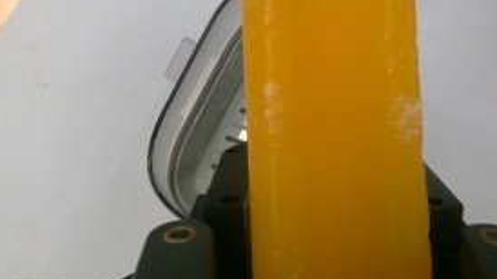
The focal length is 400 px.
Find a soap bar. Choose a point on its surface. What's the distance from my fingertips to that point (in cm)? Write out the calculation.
Where the fingertips would meet: at (307, 167), depth ≈ 10.8 cm
Soap bar: at (340, 211), depth ≈ 7.4 cm
Ahead = object depth - fingertip depth = 7.4 - 10.8 = -3.4 cm
Right of the fingertips ≈ 0.5 cm
Down from the fingertips ≈ 1.0 cm
Distance = sqrt(ahead^2 + right^2 + down^2) = sqrt((-3.4)^2 + 0.5^2 + 1.0^2) = 3.6 cm
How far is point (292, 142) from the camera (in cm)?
7.5
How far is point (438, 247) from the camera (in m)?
0.083
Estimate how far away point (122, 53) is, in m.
0.253
